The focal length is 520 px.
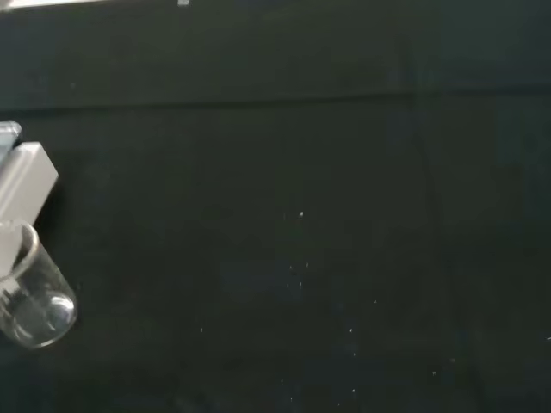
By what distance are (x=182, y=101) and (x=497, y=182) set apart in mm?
390

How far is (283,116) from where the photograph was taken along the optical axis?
64.2 cm

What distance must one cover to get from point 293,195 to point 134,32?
0.443 metres

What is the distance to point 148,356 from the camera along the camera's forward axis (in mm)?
435

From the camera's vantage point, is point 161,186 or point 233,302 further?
point 161,186

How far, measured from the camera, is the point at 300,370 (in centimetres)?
41.5

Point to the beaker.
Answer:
[30, 297]

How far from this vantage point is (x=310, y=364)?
41.8 cm

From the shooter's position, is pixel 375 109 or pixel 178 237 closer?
pixel 178 237

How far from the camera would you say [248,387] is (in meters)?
0.409

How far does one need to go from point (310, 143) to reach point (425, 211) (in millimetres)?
158

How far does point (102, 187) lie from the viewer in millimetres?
583

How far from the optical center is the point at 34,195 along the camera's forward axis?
553mm

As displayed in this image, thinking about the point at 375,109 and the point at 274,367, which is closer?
the point at 274,367

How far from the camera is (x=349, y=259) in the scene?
48.5 centimetres

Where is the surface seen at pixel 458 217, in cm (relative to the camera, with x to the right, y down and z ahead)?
(17.4, 1.0, 50.9)

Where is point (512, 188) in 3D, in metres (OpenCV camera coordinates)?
(0.234, -0.019, 0.529)

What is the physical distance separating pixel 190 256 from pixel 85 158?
0.210m
